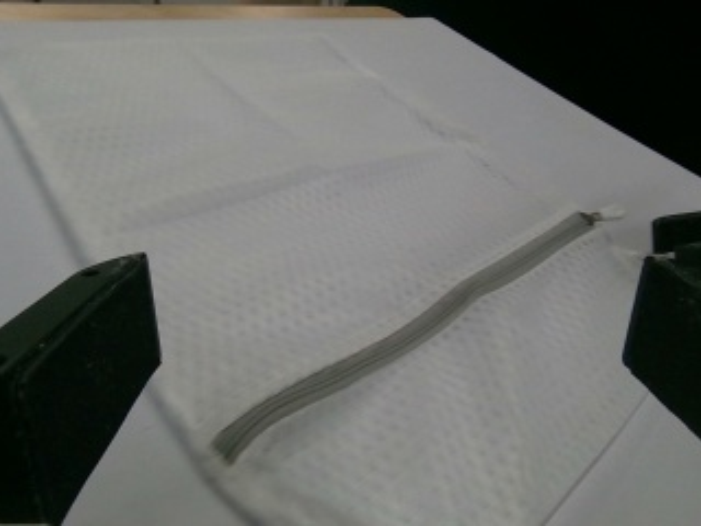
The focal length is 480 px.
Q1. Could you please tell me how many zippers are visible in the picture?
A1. There is one zipper visible.

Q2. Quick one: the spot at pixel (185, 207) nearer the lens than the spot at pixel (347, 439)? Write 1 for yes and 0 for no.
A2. 0

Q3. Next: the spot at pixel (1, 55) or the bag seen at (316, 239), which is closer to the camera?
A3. the bag seen at (316, 239)

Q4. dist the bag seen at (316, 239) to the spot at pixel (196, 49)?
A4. 22.2 cm

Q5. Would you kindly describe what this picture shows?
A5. A white mesh bag with a grey zipper lies flat on a white surface, with the dark jaws of a gripper at the left and right edges.

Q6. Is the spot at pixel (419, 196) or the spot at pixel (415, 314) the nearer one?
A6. the spot at pixel (415, 314)

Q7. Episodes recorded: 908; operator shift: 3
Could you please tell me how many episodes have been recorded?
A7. 908 episodes have been recorded.

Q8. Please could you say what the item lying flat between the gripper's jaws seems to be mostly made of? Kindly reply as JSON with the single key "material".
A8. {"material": "mesh fabric"}

